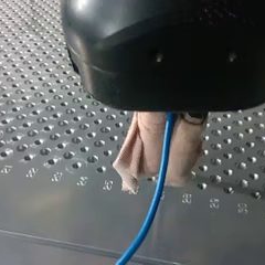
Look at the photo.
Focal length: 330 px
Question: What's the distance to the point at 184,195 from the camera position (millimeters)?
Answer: 245 mm

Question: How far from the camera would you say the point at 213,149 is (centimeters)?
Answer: 29 cm

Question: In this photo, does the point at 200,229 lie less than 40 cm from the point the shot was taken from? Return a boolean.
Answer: True

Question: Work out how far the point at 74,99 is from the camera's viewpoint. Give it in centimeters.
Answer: 34 cm

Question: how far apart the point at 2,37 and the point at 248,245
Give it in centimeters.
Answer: 40 cm

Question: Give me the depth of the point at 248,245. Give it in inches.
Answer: 8 in

